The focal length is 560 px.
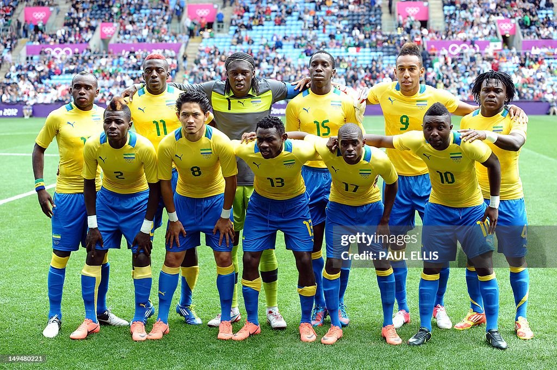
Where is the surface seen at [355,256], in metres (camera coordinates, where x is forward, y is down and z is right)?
(5.49, 0.69, 0.75)

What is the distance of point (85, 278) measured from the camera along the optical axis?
5.14m

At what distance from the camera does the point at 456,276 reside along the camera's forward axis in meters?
6.79

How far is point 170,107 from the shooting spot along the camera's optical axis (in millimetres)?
5637

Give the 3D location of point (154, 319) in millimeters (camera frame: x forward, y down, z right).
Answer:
(5559, 1332, -1222)

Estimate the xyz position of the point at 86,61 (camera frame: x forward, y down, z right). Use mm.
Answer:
(36812, -8110, -12539)

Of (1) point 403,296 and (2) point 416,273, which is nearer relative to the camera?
(1) point 403,296

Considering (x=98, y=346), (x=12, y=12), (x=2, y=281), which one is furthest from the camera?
(x=12, y=12)

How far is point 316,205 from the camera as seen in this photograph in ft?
18.3

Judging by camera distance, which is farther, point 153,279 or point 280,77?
point 280,77

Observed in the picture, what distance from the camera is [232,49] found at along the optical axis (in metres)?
37.0

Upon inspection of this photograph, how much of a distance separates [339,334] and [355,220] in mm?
1029

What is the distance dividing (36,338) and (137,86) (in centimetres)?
266

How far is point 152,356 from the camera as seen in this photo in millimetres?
4684

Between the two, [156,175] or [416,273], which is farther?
[416,273]

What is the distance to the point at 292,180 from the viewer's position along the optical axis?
510cm

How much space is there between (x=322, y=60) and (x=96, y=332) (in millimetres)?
3338

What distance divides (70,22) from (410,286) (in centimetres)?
4017

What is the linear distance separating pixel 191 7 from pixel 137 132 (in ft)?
123

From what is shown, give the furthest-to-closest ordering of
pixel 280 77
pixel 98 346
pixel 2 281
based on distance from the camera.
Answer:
1. pixel 280 77
2. pixel 2 281
3. pixel 98 346

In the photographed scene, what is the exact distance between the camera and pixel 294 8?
4072cm

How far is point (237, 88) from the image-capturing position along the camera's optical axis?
547 centimetres

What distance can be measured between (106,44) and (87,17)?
2803mm
